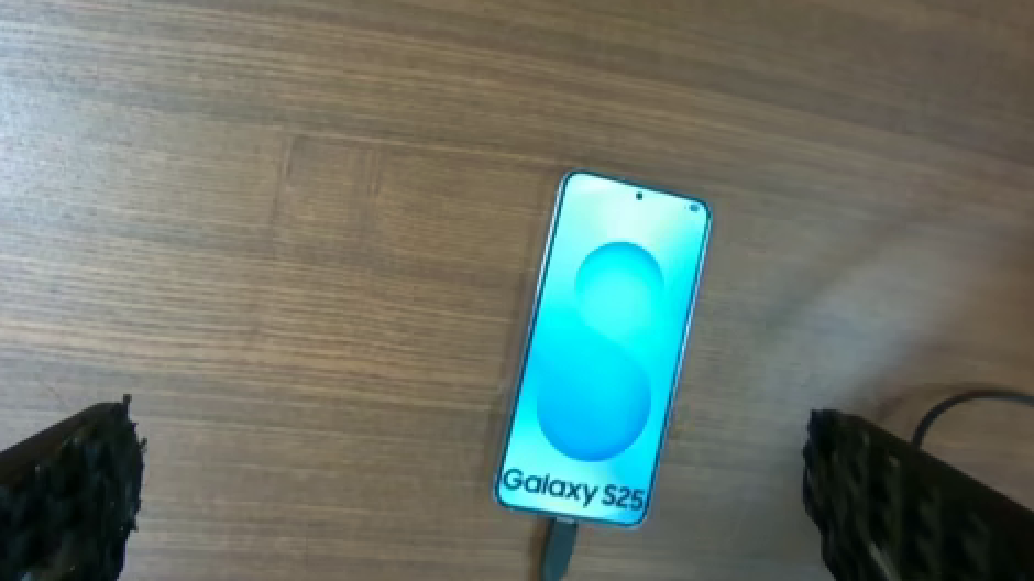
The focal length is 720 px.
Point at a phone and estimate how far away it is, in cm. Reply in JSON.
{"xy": [628, 240], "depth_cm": 31.0}
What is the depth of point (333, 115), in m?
0.30
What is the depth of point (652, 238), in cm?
31.2
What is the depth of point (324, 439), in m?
0.29
